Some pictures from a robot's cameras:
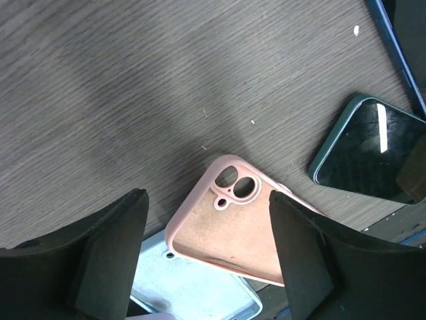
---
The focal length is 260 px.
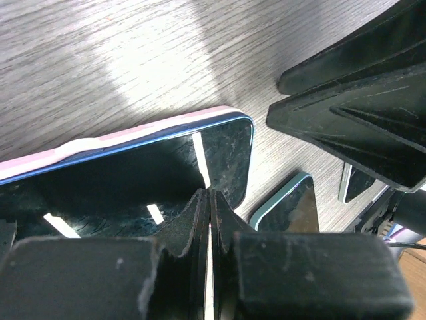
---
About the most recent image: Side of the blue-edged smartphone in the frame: left.
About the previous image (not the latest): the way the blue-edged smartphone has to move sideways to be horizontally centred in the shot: left.
